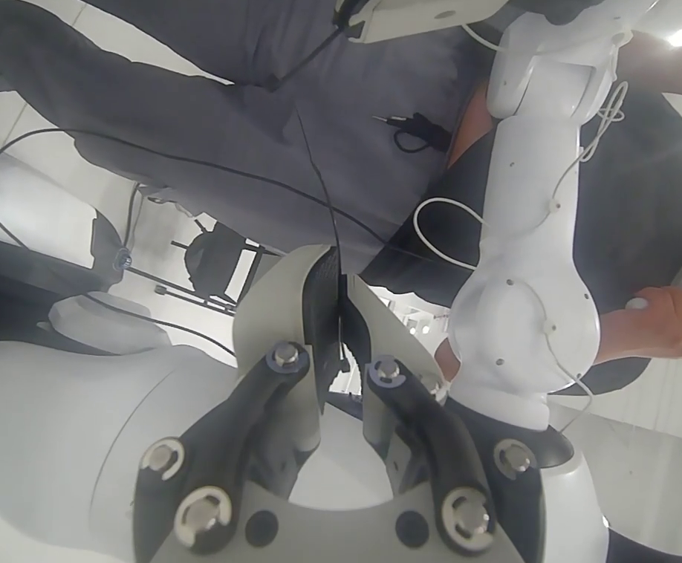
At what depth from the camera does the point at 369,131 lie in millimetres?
411

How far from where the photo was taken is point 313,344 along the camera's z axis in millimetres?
97

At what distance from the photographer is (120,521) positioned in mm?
273

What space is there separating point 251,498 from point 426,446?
0.118 feet

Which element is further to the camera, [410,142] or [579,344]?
[410,142]

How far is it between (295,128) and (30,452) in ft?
1.389

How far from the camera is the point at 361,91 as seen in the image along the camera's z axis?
0.409 meters

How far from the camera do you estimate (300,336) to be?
9.4 centimetres

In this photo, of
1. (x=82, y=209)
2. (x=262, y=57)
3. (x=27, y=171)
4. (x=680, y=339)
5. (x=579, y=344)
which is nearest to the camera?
(x=579, y=344)

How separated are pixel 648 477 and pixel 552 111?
340.2 cm

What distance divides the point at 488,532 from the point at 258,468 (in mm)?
45

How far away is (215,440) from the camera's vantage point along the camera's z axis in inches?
2.71

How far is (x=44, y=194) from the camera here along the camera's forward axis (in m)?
0.650

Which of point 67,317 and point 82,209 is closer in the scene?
point 67,317

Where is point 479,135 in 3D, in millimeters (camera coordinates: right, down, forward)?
(153, -162, 368)

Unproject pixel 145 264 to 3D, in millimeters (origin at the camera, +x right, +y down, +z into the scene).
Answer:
(-820, -73, 1381)

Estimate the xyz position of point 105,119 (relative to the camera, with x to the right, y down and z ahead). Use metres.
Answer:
(-0.343, -0.235, 0.478)

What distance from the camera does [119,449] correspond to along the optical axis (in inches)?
11.02

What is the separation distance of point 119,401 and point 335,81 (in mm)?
424

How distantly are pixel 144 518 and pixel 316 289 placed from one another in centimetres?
6.6

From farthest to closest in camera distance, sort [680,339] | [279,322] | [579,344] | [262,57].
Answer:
1. [262,57]
2. [680,339]
3. [579,344]
4. [279,322]

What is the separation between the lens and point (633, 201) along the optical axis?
407 millimetres
